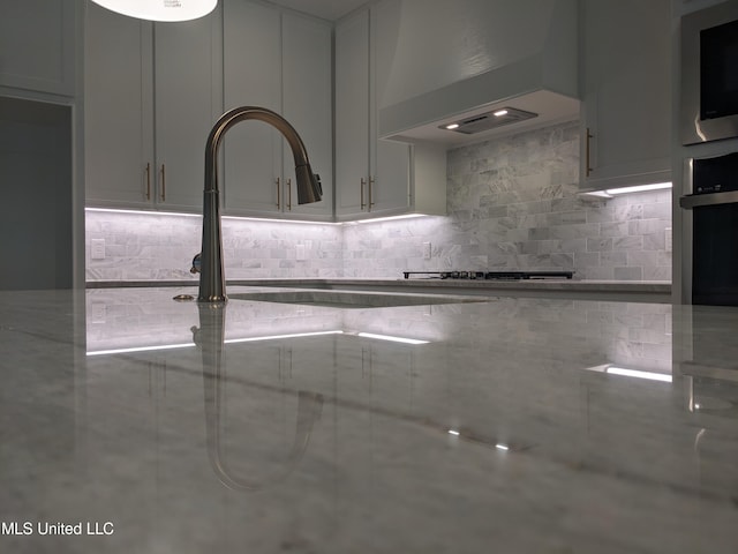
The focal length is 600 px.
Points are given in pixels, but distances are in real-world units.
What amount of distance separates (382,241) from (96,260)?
6.65ft

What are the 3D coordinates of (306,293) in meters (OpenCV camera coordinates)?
(-0.18, 0.05, 1.72)

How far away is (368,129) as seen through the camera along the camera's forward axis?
170 inches

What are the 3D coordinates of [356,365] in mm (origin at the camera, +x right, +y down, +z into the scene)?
(-7, 54, 369)

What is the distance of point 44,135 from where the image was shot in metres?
3.37

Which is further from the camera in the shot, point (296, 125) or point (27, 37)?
point (296, 125)

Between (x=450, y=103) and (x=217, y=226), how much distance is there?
2.19 meters

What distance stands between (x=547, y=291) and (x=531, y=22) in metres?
1.30

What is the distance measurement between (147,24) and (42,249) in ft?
5.07

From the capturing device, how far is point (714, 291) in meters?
2.27

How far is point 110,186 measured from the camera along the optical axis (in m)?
3.63

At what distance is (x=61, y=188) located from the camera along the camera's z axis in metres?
3.20

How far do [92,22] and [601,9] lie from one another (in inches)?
112

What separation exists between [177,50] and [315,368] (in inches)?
160

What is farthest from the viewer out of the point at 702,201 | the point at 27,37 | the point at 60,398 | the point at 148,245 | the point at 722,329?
the point at 148,245

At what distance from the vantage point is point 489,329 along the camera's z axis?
60 centimetres

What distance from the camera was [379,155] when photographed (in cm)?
419

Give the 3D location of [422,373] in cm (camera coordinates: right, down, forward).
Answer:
(3, 5, 34)

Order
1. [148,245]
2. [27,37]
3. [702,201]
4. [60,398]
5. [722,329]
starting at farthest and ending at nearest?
[148,245], [27,37], [702,201], [722,329], [60,398]

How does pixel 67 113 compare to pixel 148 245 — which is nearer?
pixel 67 113

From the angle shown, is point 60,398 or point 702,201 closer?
point 60,398

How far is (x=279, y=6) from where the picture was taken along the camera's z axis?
14.3 ft

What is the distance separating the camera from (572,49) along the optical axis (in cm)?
291
